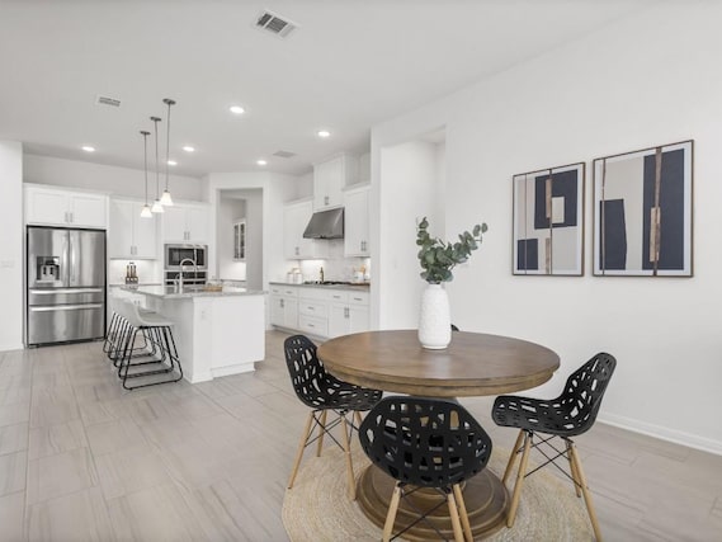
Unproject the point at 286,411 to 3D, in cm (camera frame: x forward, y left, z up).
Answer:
(319, 60, -113)

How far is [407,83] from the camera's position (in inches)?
150

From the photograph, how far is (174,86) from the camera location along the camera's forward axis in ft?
12.7

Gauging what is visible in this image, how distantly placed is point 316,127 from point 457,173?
2045 mm

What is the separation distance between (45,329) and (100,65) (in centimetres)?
405

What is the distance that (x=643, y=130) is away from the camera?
107 inches

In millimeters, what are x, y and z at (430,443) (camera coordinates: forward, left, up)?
(1378, -244, -603)

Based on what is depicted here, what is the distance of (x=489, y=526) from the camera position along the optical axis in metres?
1.73

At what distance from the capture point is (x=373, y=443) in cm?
146

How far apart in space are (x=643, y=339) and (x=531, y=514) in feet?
5.30

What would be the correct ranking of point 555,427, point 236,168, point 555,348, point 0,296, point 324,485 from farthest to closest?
point 236,168 > point 0,296 > point 555,348 > point 324,485 > point 555,427

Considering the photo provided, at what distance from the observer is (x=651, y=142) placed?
269 centimetres

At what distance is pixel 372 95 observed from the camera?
13.5 feet

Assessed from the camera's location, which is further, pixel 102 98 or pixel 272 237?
pixel 272 237

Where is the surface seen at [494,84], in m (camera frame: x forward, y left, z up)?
(3.63, -1.23, 1.72)

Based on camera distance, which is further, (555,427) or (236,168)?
(236,168)

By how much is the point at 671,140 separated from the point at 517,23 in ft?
4.40

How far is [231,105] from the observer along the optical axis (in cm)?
436

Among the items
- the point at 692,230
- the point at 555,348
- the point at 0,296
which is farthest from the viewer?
the point at 0,296

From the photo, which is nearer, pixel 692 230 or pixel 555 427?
pixel 555 427

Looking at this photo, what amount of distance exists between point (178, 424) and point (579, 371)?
106 inches

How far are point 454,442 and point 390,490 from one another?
0.83m

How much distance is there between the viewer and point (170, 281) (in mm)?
7094
